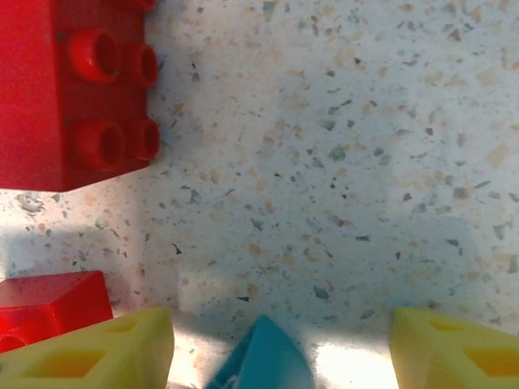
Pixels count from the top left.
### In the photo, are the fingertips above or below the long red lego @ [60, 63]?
below

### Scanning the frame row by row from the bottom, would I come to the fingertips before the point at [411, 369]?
no

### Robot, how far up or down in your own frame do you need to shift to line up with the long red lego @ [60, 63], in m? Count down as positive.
-0.06

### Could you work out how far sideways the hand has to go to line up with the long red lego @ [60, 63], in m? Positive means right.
-0.04

